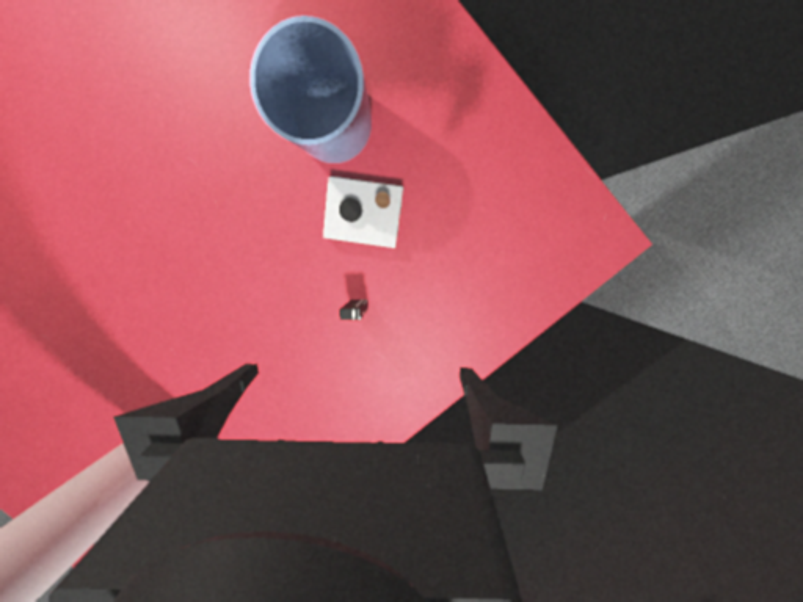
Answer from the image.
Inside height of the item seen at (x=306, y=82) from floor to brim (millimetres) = 90
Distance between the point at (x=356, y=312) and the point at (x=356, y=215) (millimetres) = 121
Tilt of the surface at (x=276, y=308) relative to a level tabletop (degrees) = 0
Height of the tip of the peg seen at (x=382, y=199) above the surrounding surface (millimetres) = 13
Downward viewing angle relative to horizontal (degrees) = 79
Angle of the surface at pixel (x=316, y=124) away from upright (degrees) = 90
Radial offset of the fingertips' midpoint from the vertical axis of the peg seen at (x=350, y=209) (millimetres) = 121
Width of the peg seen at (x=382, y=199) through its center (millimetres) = 18
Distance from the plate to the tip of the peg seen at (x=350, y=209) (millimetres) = 8
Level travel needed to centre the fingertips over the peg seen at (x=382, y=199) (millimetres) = 120
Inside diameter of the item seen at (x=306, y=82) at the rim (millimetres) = 101
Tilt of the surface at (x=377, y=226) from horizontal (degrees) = 0
